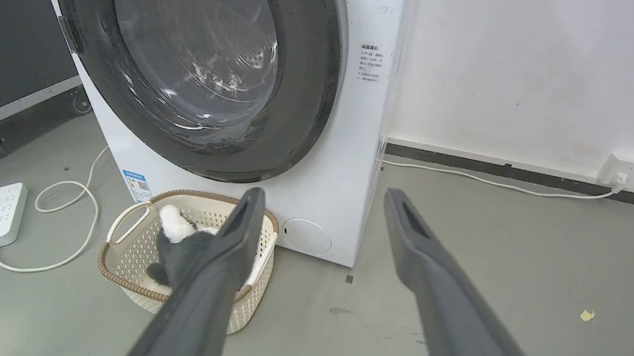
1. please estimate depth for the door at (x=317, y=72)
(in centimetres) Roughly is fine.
38 centimetres
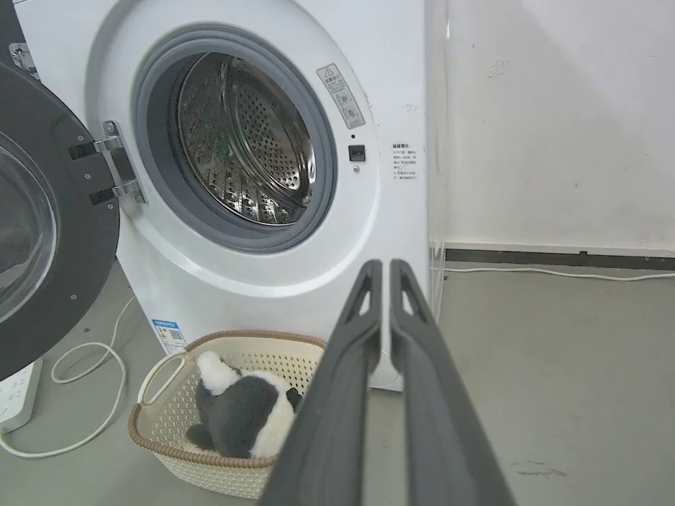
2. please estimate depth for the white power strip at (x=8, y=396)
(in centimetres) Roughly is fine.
81 centimetres
